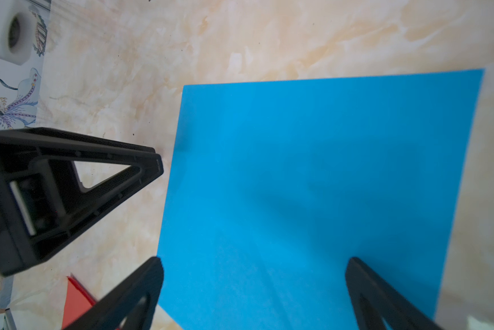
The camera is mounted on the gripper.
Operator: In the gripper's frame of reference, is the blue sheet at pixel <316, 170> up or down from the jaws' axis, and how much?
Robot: up by 3.6 centimeters
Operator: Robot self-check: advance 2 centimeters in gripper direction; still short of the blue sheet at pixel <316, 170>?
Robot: yes
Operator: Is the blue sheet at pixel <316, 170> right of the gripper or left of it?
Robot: right
